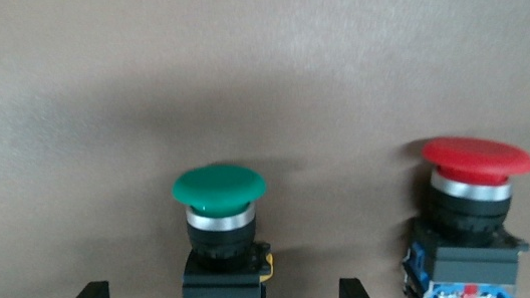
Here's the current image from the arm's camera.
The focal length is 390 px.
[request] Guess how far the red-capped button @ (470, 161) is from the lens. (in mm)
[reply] Depth: 145 mm.
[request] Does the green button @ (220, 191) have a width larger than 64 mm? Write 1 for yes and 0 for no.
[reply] 0
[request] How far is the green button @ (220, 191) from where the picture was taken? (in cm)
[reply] Roughly 15 cm from the viewpoint.
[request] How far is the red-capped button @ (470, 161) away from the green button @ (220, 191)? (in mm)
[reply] Looks like 96 mm.
